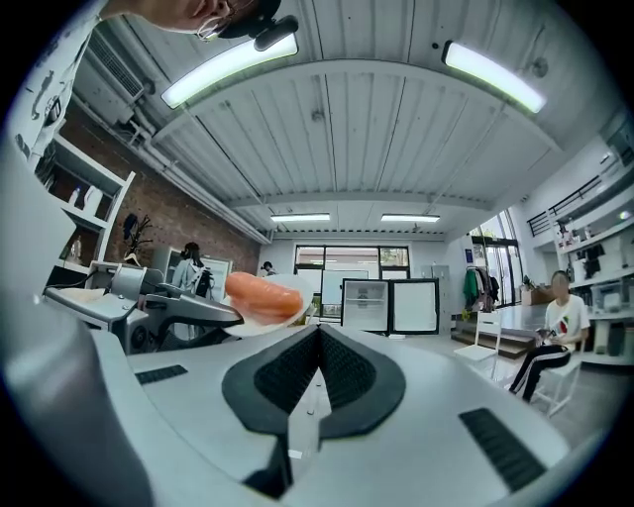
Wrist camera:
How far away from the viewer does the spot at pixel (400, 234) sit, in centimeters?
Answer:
400.9 cm or so.
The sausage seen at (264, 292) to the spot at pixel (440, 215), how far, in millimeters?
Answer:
Approximately 4044 mm.
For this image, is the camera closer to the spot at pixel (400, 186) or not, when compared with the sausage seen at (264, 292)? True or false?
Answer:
False
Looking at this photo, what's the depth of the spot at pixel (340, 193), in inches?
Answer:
99.1 in, roughly.
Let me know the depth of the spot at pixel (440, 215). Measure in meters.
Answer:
Maybe 2.835 m.
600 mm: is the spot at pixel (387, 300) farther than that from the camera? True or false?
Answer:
True
